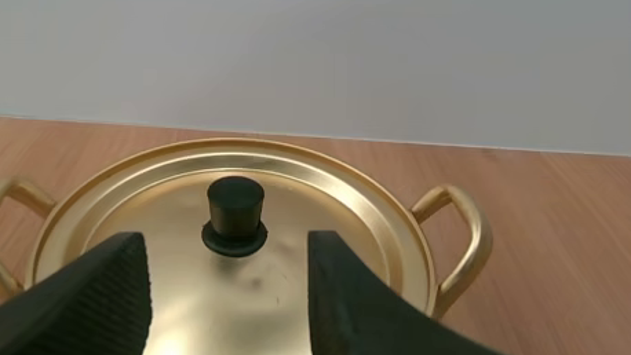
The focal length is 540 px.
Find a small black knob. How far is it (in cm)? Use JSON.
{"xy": [234, 233], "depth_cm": 22.0}
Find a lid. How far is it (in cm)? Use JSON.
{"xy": [222, 315], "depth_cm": 18.8}
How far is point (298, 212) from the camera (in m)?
0.252
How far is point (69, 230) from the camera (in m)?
0.227
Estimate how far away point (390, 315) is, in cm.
7.6
